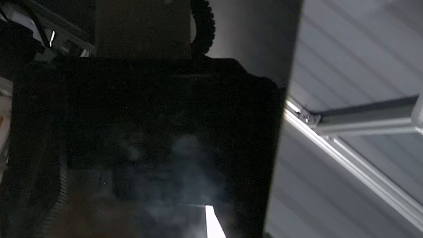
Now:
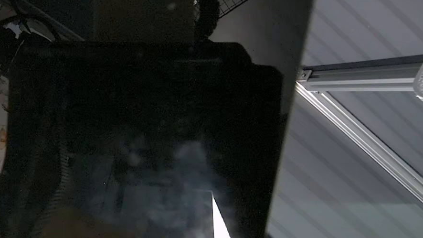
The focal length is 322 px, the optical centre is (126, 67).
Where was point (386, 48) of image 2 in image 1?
[389, 89]
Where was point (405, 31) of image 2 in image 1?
[403, 70]
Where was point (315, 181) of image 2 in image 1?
[336, 234]
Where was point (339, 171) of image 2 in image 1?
[361, 224]
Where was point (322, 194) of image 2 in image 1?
out of view
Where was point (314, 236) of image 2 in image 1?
out of view
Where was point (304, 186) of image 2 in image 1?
out of view
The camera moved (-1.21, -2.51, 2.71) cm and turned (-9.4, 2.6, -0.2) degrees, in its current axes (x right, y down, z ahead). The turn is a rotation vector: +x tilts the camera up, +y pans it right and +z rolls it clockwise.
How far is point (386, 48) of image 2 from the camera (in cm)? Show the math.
Same point in image 1: (389, 89)
Lens distortion: small
Corrected for the turn = (389, 89) rotated by (9.4, -2.6, 0.2) degrees = (366, 37)
Shift in x = 366 - 386 = -20 px
Pixels from centre = 366 - 126 = 240 px
Depth = (focal length × move right - pixels from centre × move ahead) / shift = (322 × (-1.21) - 240 × 2.71) / (-20) = (-389.62 - 650.4) / (-20) = -1040.02 / (-20) = 52.0 cm
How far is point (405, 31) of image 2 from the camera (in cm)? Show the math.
Same point in image 1: (403, 70)
Lens distortion: small
Corrected for the turn = (403, 70) rotated by (9.4, -2.6, 0.2) degrees = (382, 19)
Shift in x = 382 - 405 = -23 px
Pixels from centre = 382 - 126 = 256 px
Depth = (focal length × move right - pixels from centre × move ahead) / shift = (322 × (-1.21) - 256 × 2.71) / (-23) = (-389.62 - 693.76) / (-23) = -1083.38 / (-23) = 47.1 cm
